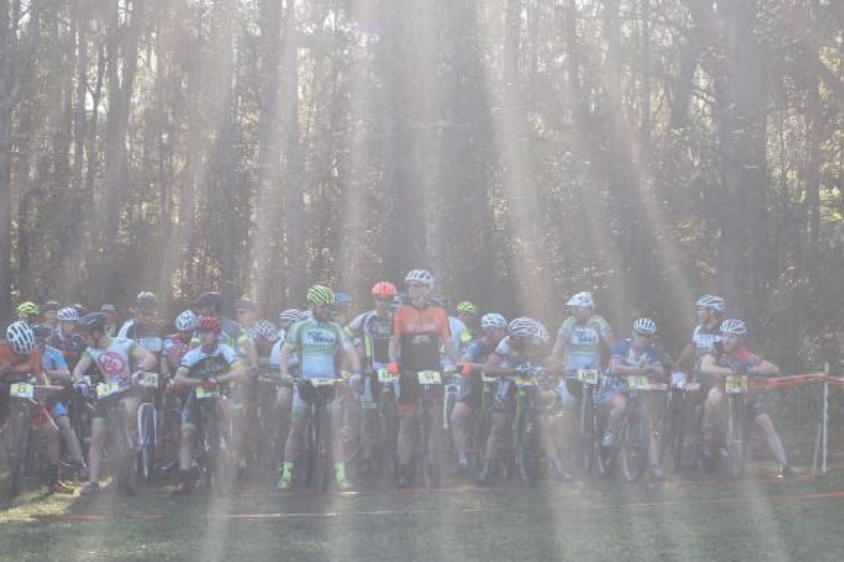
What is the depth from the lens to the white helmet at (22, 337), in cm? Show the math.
Edge pixels: (20, 320), (20, 354)
Physical size across the line of sight ≈ 34.5 cm
Size in the image = 354 − 320 = 34 px
Focal length ≈ 1490 px
Depth = focal length × physical size / size in the image = 1490 × 34.5 / 34 = 1511.9 cm
